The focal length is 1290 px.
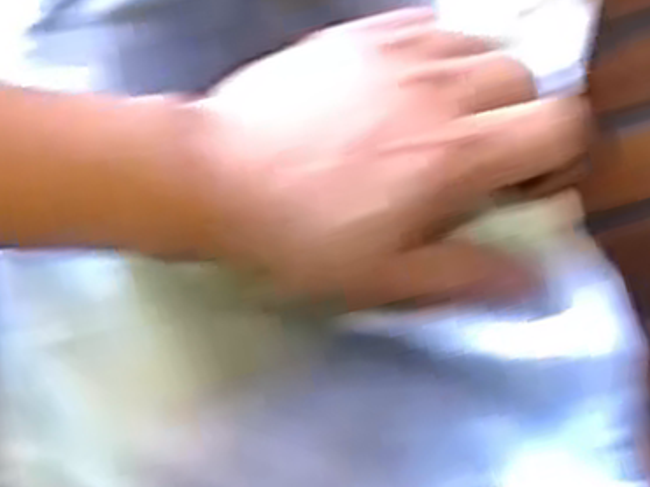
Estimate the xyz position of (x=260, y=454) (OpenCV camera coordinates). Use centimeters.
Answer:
(-2.0, 6.5, 41.0)

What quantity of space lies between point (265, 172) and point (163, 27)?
0.080 metres

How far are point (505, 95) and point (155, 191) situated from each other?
112 millimetres

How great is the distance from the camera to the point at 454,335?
1.329 feet

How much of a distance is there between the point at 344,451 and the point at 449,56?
128mm

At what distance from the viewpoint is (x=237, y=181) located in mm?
385

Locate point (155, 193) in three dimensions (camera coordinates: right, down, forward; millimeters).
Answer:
(-49, -15, 375)

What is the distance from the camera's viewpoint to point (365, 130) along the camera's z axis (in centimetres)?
38.7

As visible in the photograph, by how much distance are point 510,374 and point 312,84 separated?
109mm

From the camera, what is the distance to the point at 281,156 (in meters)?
0.387

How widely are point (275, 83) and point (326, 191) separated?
0.043 m

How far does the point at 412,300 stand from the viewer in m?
0.406

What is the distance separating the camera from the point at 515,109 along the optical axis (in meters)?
0.396

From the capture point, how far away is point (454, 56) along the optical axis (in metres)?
0.406

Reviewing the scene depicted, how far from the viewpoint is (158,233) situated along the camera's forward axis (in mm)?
386

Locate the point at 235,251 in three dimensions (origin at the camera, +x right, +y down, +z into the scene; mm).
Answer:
(-27, 2, 395)

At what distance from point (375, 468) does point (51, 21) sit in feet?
0.601

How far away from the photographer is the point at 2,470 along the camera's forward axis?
409 mm
